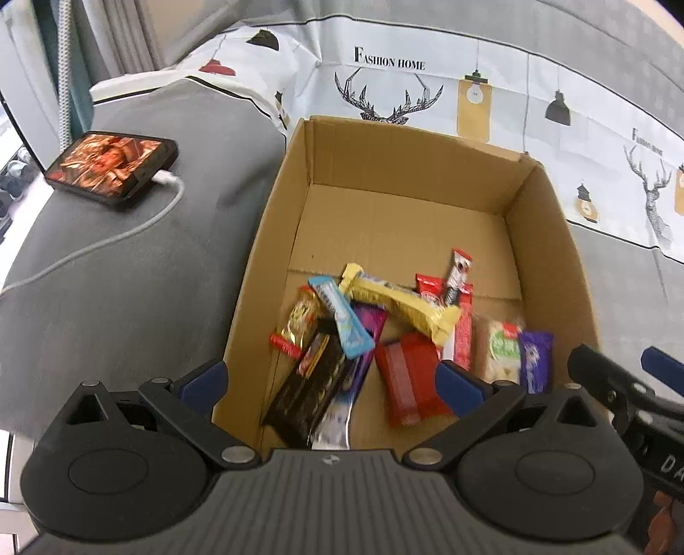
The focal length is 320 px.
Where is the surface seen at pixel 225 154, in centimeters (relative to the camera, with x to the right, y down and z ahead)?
(-10.6, -12.7, 27.7)

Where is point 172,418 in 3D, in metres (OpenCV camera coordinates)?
(-0.042, 0.034, 0.069)

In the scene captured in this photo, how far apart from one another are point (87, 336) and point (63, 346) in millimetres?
21

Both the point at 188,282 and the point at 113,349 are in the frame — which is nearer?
the point at 113,349

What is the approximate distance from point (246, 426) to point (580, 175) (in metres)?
0.643

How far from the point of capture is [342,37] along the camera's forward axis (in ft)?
1.319

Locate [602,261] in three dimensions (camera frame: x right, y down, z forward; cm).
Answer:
(43.5, -3.9, 37.6)

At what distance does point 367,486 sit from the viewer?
0.050m

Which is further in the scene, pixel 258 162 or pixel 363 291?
pixel 258 162

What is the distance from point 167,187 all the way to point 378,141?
224 millimetres

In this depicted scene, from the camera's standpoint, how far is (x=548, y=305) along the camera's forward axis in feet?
0.885

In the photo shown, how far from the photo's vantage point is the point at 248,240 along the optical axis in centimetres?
31.1

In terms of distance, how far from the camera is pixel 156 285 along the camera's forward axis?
0.205m

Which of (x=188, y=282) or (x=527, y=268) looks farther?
(x=527, y=268)

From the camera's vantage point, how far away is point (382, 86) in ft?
1.497

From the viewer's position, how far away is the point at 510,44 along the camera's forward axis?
365mm

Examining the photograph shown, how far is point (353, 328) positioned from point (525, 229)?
241mm

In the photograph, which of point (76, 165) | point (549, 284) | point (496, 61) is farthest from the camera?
point (496, 61)

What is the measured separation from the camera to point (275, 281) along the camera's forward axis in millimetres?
279

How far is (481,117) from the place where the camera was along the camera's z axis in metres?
0.446

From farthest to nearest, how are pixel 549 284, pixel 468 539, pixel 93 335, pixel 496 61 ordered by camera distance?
pixel 496 61 → pixel 549 284 → pixel 93 335 → pixel 468 539

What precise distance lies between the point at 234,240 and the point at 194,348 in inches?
4.24

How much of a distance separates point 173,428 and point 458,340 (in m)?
0.270
